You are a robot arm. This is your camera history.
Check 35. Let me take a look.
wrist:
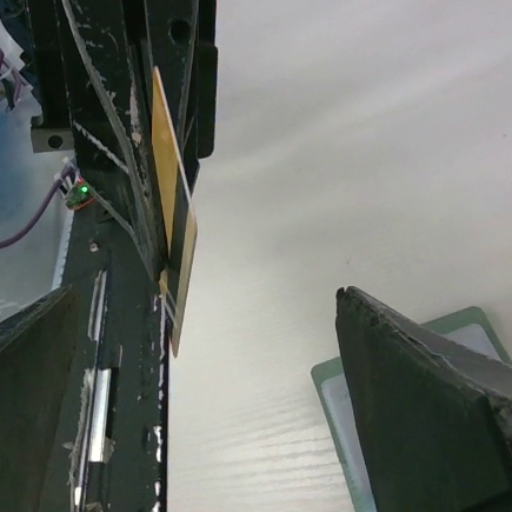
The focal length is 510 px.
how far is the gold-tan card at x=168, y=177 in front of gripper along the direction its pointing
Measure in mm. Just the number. 34
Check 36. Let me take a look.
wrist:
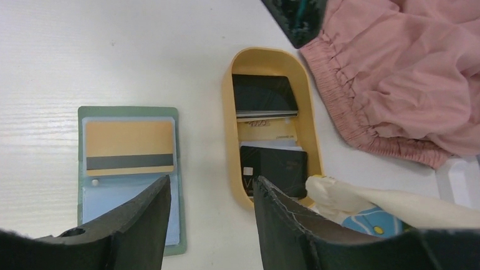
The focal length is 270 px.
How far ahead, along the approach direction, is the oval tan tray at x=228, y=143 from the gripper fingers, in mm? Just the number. 119
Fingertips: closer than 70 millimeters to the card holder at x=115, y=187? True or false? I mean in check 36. false
